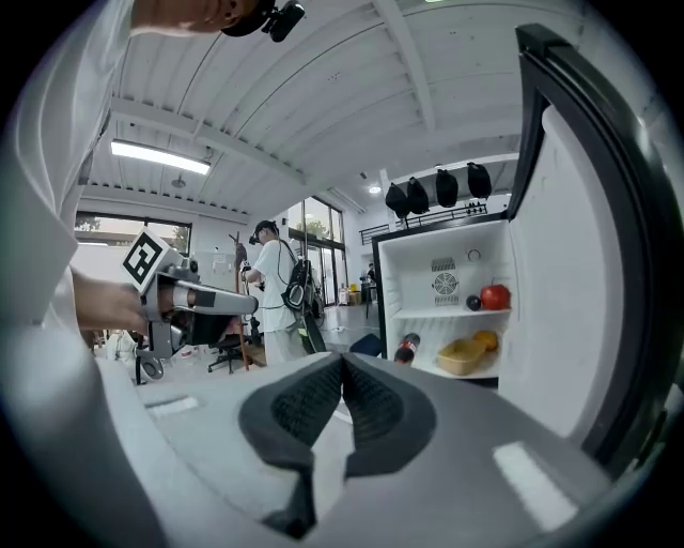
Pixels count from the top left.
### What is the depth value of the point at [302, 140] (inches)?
65.0in.

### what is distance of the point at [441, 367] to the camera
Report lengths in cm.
40.7cm.

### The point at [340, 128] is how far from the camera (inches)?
60.0in.

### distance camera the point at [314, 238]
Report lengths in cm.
557.0cm.

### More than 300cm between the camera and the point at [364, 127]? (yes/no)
No.

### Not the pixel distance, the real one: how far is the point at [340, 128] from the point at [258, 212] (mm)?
2558mm.

